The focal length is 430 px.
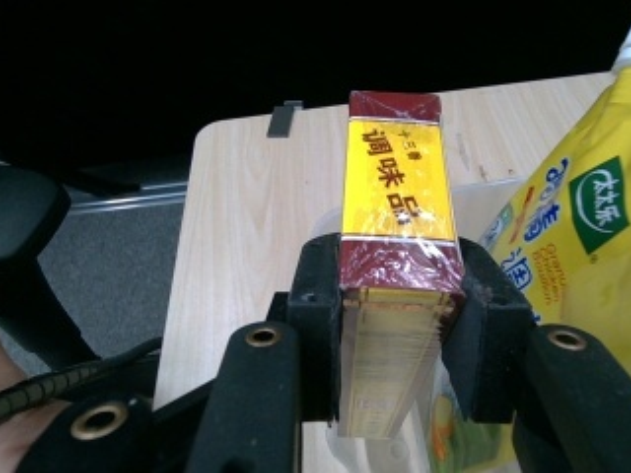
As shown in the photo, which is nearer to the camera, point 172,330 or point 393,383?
point 393,383

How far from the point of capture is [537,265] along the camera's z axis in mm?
159

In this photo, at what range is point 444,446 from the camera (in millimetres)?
195

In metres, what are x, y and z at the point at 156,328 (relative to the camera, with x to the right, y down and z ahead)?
(-0.377, 0.220, 1.054)

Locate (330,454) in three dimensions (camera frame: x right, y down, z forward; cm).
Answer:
(0.9, 12.9, 25.3)

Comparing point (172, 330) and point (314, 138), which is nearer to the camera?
point (172, 330)

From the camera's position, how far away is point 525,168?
0.359m

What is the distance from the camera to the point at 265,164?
0.404 metres

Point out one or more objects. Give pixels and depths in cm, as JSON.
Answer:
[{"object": "box", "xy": [399, 184], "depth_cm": 9.0}]

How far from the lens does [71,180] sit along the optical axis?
4.047 ft

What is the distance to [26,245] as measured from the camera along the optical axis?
325 mm

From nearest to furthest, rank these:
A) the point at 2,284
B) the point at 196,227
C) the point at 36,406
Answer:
the point at 36,406
the point at 196,227
the point at 2,284

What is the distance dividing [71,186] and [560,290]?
54.00 inches

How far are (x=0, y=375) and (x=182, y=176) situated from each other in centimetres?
111.2

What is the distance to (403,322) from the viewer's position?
8.4cm

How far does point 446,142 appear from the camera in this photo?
38.9cm

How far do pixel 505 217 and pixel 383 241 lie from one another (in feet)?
0.505
